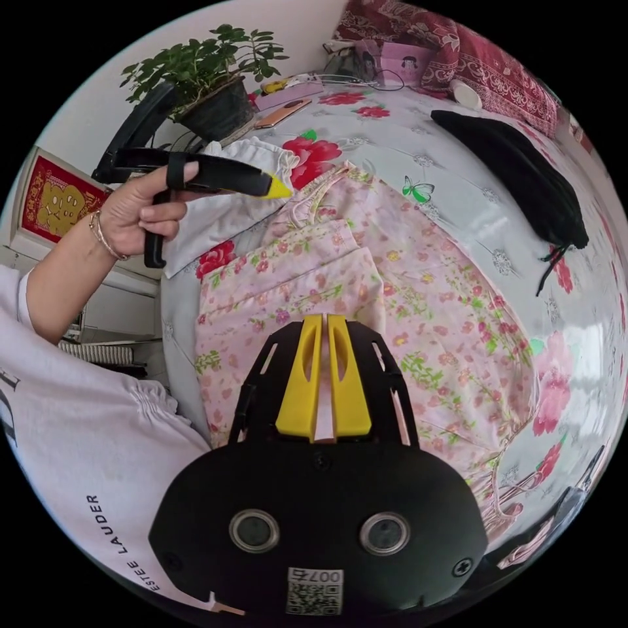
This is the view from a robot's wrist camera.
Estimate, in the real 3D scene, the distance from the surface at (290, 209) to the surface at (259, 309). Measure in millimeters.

It's about 140 mm.

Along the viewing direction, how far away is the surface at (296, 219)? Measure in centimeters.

Somewhere near 21.8 cm.

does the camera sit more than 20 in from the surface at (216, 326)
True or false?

false

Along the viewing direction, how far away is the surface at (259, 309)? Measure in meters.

Estimated at 0.207 m.

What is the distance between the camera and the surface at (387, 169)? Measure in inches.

8.0 in from the camera.

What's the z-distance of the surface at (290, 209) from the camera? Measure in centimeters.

It's roughly 22.0 cm from the lens.

